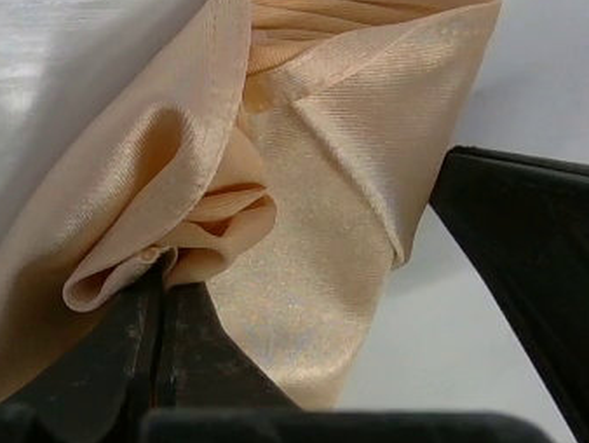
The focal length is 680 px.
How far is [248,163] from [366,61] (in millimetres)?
34

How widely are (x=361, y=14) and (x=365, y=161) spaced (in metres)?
0.03

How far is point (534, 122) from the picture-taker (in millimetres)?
238

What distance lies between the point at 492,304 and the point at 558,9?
0.12m

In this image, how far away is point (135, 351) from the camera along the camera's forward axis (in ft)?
0.31

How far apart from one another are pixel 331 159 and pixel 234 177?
0.03 meters

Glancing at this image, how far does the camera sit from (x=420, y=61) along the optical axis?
0.16 m

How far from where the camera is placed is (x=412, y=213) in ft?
0.59

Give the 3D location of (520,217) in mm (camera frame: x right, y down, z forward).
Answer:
(52, -1, 169)

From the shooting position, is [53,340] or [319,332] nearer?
[53,340]

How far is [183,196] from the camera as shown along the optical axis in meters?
0.12

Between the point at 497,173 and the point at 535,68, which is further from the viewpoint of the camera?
the point at 535,68

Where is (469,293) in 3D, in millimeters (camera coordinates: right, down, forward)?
(66, 27, 272)

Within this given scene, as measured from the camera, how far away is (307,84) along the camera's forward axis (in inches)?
5.55

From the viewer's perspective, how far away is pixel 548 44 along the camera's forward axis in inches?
8.63

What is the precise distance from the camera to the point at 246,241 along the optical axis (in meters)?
0.14

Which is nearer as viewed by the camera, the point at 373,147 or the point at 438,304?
the point at 373,147
